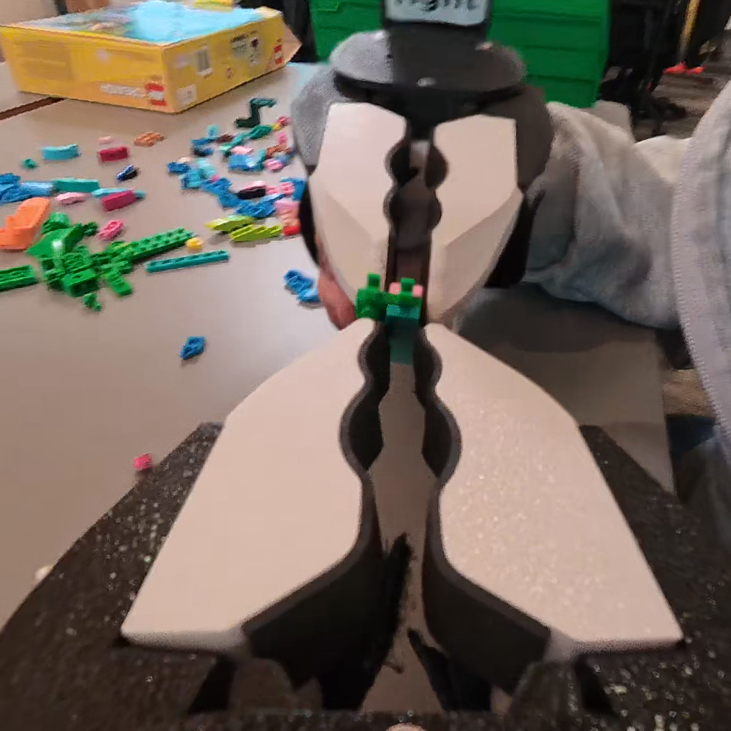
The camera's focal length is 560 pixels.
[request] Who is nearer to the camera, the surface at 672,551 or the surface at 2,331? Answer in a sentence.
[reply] The surface at 672,551 is in front.
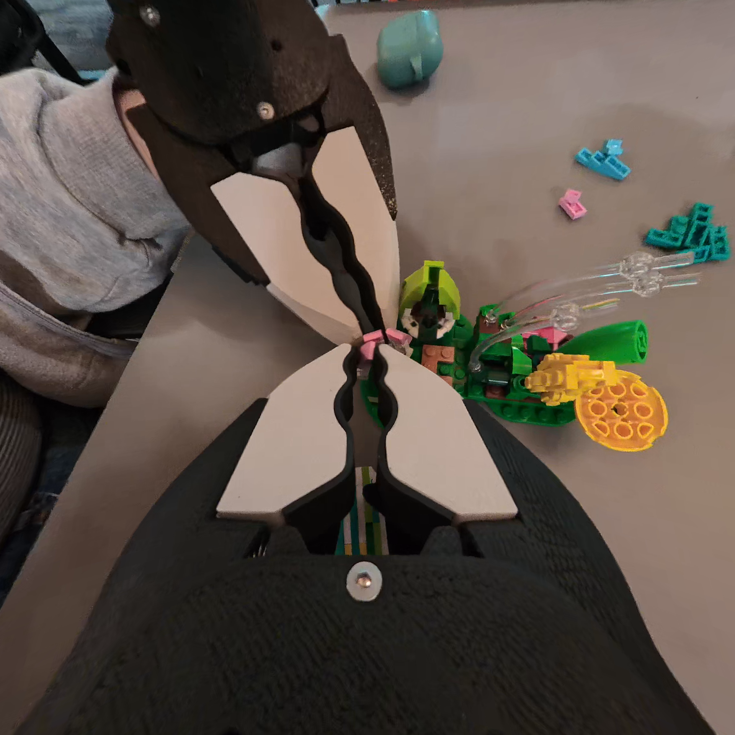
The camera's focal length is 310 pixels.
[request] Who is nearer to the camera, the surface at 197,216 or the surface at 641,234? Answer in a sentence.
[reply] The surface at 197,216 is in front.
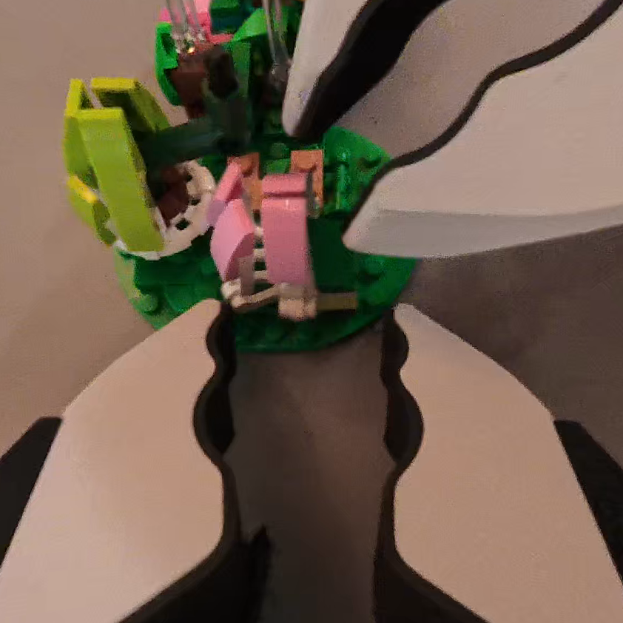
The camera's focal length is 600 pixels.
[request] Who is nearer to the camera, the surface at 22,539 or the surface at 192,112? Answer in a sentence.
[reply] The surface at 22,539 is in front.
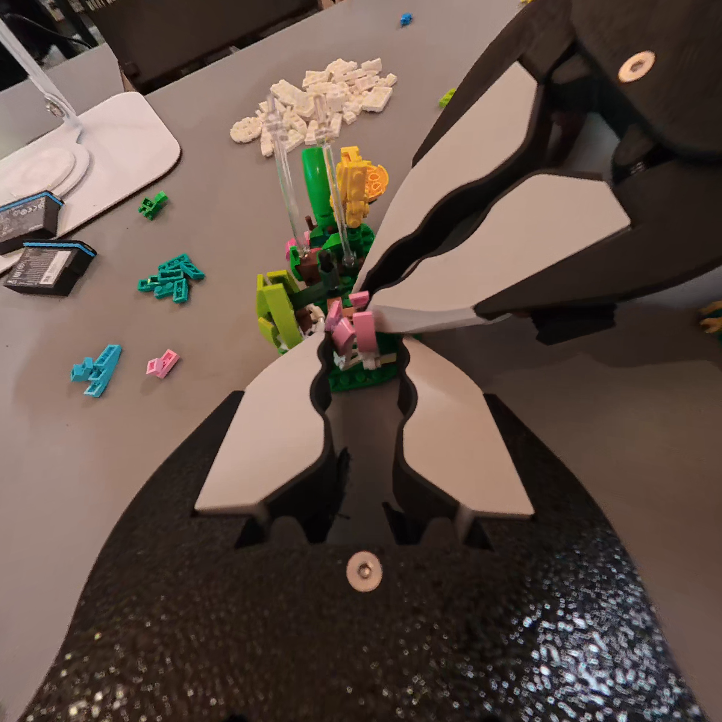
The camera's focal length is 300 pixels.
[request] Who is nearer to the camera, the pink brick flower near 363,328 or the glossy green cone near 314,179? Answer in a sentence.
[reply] The pink brick flower is in front.
